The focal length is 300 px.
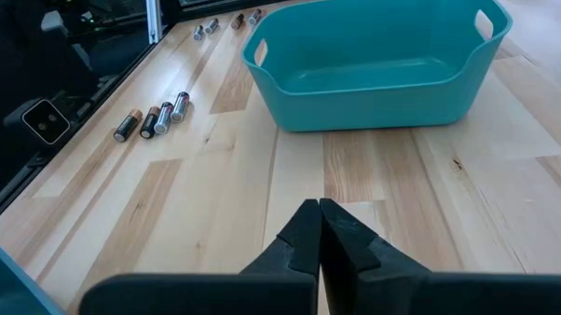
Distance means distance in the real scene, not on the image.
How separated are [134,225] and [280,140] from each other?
14.7 centimetres

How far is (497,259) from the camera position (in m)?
0.167

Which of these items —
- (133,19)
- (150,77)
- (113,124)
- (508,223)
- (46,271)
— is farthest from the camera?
(133,19)

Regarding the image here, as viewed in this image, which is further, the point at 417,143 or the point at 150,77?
the point at 150,77

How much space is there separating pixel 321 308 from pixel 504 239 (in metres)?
0.116

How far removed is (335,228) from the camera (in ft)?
0.259

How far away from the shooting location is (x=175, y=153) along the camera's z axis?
317 millimetres

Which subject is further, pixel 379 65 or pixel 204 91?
pixel 204 91

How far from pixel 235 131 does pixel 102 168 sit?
0.486 feet

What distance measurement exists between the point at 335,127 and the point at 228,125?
0.401 ft

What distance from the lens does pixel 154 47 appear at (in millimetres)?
612

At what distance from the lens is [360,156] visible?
25.4 centimetres

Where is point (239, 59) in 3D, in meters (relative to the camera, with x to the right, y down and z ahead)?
(-0.063, -0.151, 0.469)

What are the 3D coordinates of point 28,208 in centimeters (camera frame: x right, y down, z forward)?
(-24.9, 5.0, 30.1)

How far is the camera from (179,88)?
437mm

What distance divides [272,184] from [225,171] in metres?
0.050

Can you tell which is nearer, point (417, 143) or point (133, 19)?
point (417, 143)

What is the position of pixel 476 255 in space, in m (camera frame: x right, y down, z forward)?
(0.115, 0.057, 0.171)

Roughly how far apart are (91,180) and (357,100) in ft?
0.902

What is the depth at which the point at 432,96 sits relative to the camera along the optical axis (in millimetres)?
229

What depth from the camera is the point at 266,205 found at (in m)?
0.237

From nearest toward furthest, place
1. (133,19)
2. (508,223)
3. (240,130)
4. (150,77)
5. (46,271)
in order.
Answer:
(508,223)
(46,271)
(240,130)
(150,77)
(133,19)

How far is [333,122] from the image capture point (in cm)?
27.0
